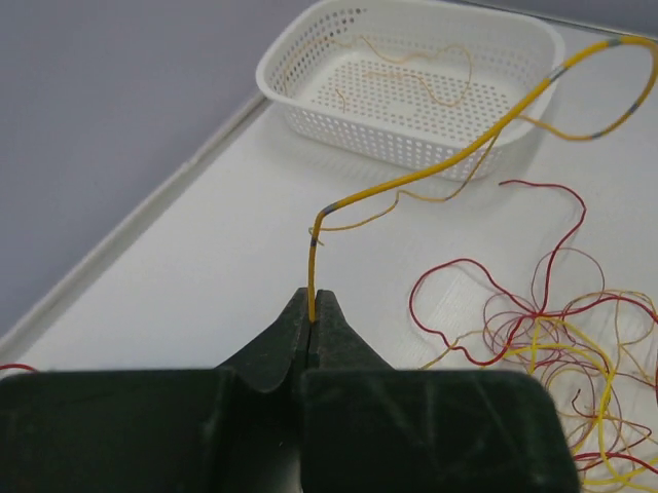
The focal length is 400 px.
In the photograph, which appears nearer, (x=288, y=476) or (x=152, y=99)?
(x=288, y=476)

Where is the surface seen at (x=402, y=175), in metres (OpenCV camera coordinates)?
(0.089, -0.098, 0.509)

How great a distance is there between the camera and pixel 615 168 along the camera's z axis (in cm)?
46.6

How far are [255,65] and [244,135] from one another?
116 millimetres

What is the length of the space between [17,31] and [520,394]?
0.498 metres

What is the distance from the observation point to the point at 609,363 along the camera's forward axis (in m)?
0.363

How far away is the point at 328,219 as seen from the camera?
1.617ft

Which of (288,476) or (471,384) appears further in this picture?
(288,476)

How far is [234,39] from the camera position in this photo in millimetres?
562

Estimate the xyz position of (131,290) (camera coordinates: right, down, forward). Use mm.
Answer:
(-243, 46, 484)

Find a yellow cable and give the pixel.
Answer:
(432, 169)

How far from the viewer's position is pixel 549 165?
0.482m

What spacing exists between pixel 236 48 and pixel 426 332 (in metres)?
0.470

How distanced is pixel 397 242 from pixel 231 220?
0.212m

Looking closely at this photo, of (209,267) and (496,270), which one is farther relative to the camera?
(209,267)

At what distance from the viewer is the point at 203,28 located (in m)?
0.514

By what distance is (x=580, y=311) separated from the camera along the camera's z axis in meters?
0.390

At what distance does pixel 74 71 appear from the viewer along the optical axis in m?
0.417
